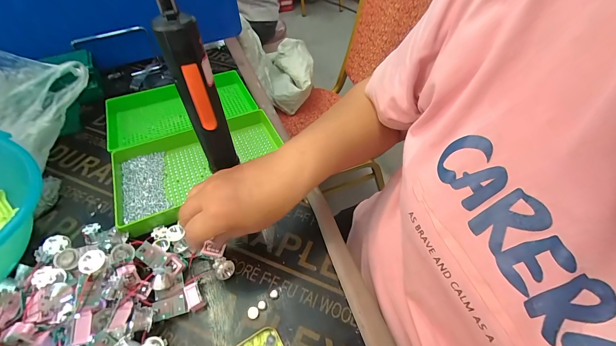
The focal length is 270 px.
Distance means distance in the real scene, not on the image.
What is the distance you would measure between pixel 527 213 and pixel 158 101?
578 mm

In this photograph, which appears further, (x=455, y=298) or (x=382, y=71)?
(x=382, y=71)

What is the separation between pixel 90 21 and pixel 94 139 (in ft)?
0.781

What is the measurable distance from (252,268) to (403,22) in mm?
804

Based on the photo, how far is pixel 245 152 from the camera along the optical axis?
0.455 meters

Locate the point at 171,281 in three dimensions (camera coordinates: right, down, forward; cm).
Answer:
(-15.5, 12.3, 30.7)

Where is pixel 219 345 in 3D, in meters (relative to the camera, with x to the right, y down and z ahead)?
(-0.096, 0.186, 0.291)

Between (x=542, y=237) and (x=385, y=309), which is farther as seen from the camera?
(x=385, y=309)

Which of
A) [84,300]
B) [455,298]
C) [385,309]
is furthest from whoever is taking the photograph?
[385,309]

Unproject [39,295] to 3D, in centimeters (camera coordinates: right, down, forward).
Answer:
(-26.4, 12.1, 26.5)

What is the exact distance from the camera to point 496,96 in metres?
0.187

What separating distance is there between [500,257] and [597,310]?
1.90 inches

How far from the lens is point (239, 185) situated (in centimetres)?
26.1

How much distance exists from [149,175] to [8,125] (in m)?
0.212

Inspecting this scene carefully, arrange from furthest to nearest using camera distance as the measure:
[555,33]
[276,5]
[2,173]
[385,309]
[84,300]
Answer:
[276,5], [2,173], [385,309], [84,300], [555,33]

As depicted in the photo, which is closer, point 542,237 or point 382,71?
point 542,237

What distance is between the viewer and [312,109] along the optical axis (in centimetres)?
97.3

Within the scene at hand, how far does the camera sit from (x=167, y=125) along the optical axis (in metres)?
0.496

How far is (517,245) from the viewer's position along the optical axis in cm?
17.4

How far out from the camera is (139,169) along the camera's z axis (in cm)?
41.9

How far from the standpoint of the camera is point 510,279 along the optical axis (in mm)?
175

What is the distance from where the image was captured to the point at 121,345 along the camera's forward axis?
258mm
